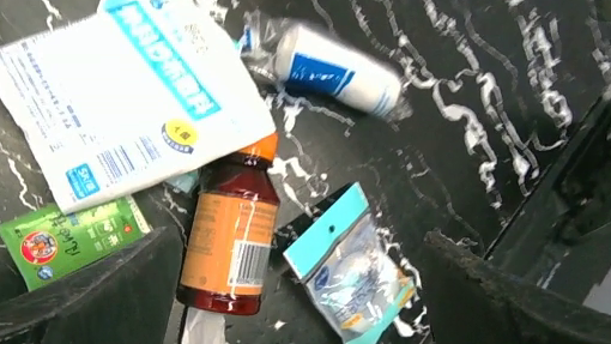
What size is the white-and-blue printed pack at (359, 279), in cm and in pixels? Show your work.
Actual size ≈ 8.5 cm
Endpoints: (319, 217), (388, 324)
Size in the image = √((388 - 319)² + (324 - 217)²) = 127 px
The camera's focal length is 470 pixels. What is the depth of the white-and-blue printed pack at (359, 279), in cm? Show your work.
Depth = focal length · actual size / size in the image = 470 · 8.5 / 127 = 31.5 cm
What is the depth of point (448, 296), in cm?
10.2
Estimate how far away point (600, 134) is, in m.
0.448
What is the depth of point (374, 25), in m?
0.335
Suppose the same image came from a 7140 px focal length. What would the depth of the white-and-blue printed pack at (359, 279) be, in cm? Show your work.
Depth = focal length · actual size / size in the image = 7140 · 8.5 / 127 = 477.9 cm
